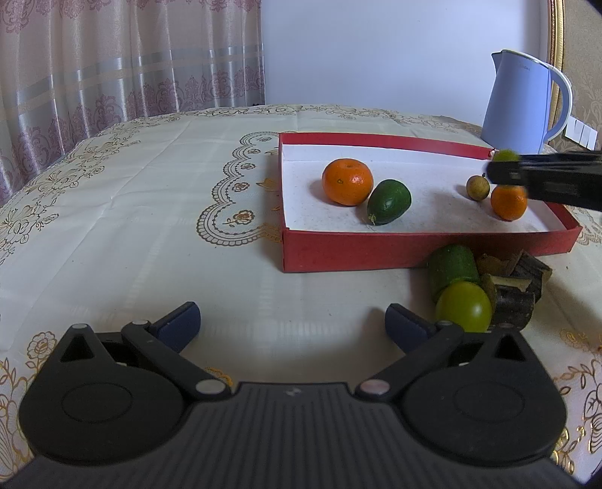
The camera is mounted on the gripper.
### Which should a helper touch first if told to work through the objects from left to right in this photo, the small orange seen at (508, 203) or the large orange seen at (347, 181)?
The large orange.

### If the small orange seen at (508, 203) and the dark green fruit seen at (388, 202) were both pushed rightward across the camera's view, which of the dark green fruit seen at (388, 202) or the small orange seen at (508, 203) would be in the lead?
The small orange.

